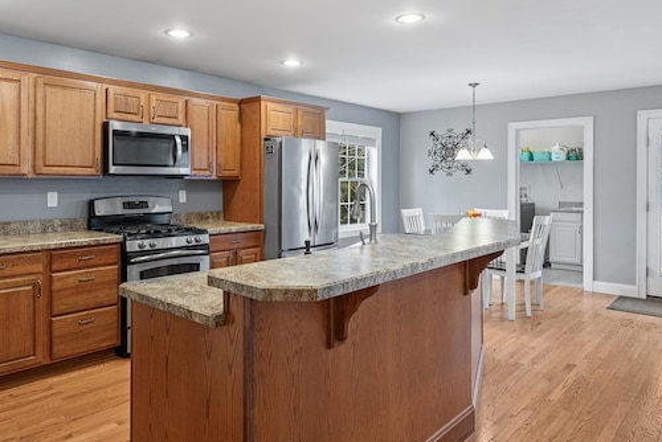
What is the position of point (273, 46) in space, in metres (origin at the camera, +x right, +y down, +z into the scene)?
(-0.45, -1.34, 3.84)

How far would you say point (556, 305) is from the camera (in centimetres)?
541

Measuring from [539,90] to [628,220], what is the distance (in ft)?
5.57

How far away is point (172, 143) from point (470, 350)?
2.76 meters

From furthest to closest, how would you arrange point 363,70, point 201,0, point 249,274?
1. point 363,70
2. point 201,0
3. point 249,274

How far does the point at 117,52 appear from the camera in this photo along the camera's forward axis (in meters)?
3.90

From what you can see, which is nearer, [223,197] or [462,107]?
[223,197]

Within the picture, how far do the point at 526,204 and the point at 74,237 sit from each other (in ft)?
21.0

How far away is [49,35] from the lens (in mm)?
3396

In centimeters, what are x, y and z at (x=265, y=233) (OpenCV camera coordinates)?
(-60, 11, 461)

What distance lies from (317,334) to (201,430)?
0.47m

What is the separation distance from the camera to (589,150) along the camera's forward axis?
590 cm

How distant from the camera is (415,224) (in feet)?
18.8

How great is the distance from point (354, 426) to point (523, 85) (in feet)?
15.1

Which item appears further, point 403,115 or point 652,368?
point 403,115

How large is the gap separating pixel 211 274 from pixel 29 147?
2.54 meters

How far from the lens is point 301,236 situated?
4681 millimetres

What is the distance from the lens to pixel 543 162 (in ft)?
26.1

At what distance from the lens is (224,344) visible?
1516 millimetres

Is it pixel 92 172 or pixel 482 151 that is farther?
pixel 482 151

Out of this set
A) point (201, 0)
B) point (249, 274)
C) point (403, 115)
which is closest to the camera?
point (249, 274)

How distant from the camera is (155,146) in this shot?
397cm

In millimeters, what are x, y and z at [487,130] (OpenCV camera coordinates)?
(2004, -1171, 6643)
